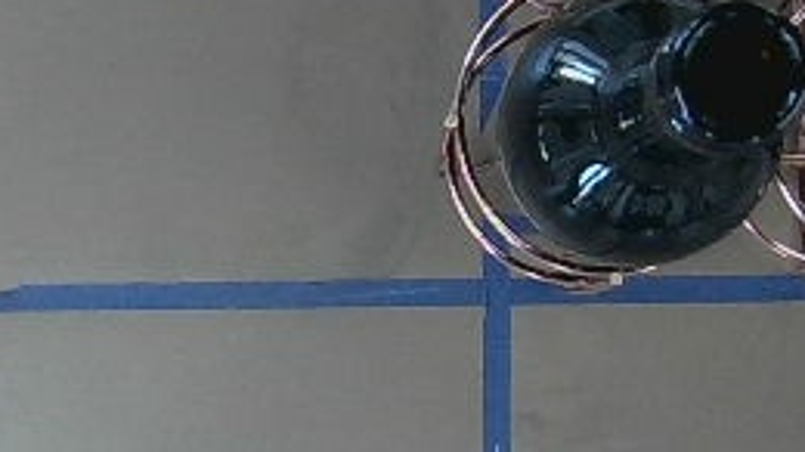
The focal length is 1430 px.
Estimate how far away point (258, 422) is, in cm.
52.4
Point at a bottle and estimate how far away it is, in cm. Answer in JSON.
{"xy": [645, 106], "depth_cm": 29.3}
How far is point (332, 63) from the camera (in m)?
0.52
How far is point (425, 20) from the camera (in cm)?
51.6
